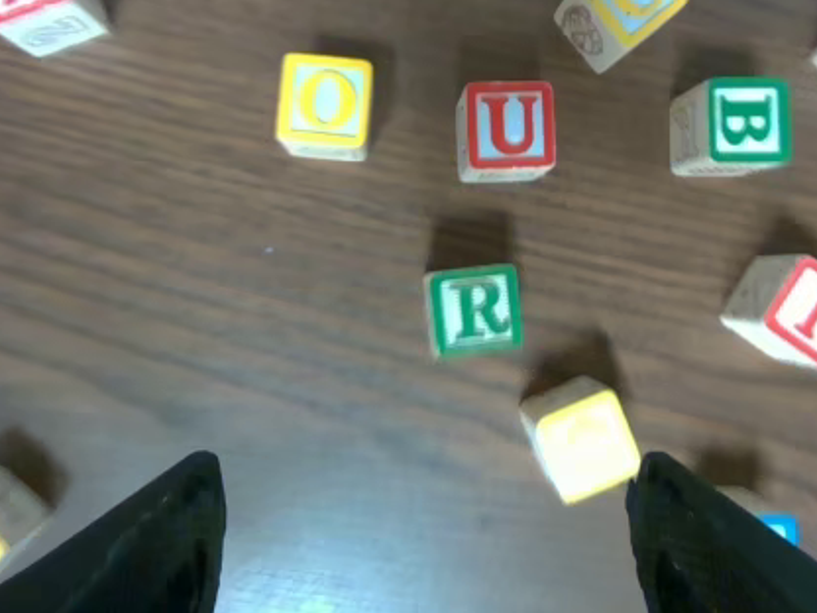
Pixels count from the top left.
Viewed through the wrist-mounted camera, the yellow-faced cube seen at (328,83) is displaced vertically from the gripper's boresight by 33 millimeters up.
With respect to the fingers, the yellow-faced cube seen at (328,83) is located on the left.
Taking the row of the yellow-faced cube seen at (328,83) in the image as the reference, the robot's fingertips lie below it.
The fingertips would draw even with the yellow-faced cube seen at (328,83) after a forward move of 146 millimeters.
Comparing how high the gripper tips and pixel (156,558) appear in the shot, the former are higher.
